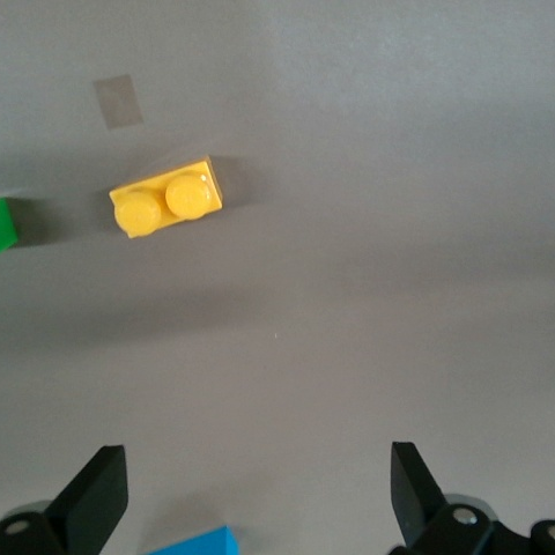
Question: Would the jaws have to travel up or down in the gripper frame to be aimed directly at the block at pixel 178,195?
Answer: up

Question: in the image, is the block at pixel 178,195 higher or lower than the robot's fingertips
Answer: higher

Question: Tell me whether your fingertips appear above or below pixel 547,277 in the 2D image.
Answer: below

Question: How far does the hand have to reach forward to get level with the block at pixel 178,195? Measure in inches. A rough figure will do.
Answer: 4 inches

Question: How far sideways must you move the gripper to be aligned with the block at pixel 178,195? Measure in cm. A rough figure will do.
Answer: left: 6 centimeters

